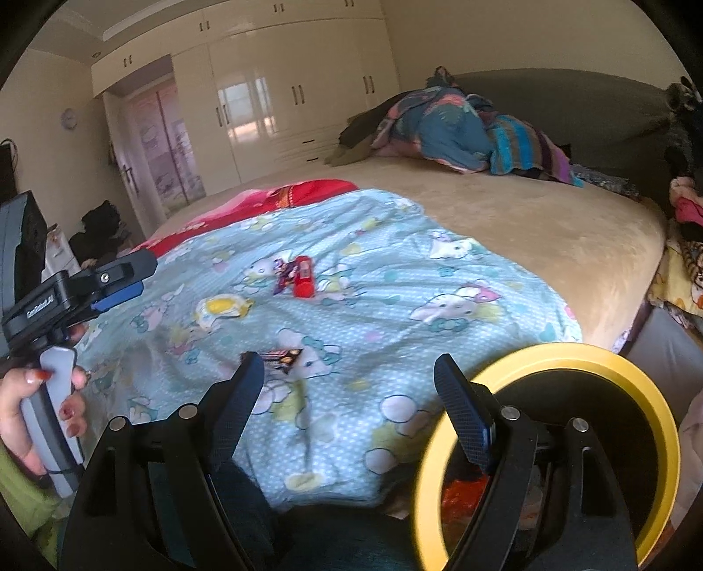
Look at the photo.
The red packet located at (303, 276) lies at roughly 40.0 centimetres from the camera.
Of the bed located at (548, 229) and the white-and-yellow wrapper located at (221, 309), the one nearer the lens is the white-and-yellow wrapper.
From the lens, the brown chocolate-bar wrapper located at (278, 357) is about 26.5 centimetres away.
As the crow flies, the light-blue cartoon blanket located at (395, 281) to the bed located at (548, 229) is 40.8 centimetres.
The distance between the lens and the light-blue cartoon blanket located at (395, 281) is 36.9 centimetres.
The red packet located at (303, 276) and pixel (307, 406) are 21.7 centimetres apart.
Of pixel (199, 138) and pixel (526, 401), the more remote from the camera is pixel (199, 138).
